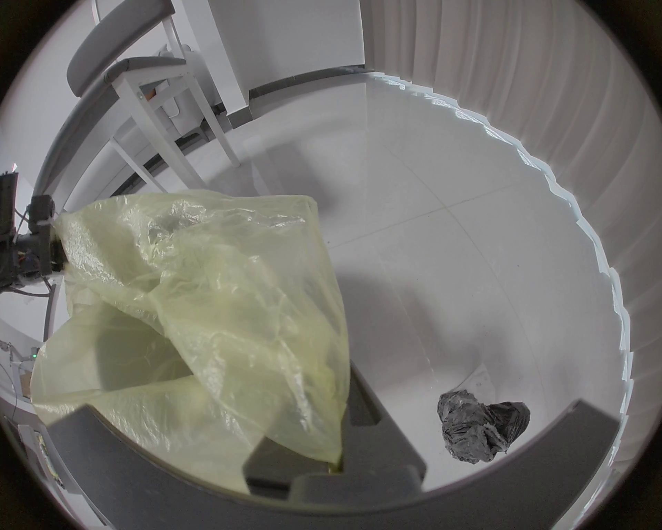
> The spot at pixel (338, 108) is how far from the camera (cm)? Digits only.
73.6
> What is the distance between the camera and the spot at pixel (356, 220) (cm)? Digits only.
40.2
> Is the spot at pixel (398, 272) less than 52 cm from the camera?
Yes
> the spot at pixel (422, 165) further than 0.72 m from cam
No
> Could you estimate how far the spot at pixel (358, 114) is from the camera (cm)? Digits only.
67.4
